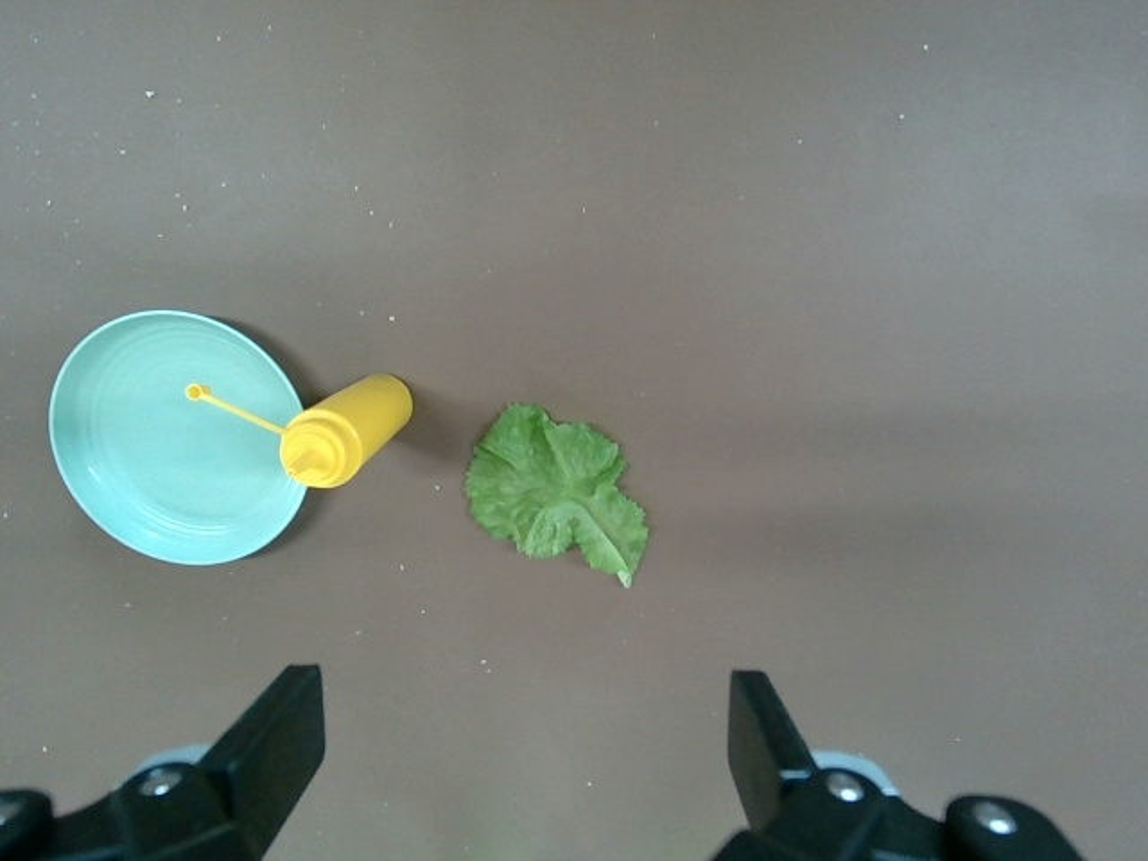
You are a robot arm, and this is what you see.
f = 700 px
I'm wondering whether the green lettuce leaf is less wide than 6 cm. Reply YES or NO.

NO

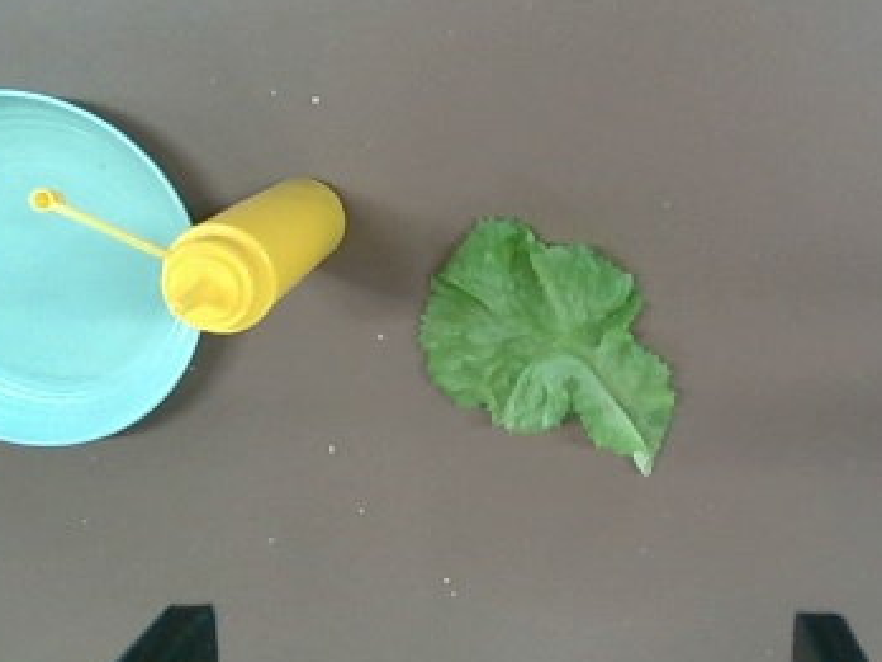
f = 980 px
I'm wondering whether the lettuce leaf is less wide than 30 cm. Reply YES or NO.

YES

